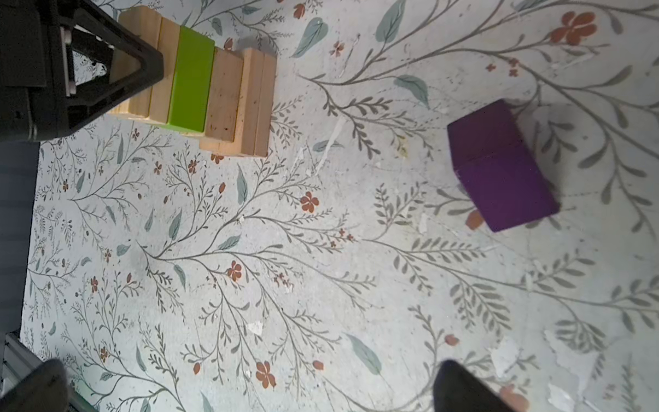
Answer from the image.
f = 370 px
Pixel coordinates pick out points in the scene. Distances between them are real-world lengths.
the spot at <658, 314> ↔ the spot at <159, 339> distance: 34.5 centimetres
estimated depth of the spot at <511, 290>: 20.4 centimetres
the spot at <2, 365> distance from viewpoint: 57.7 centimetres
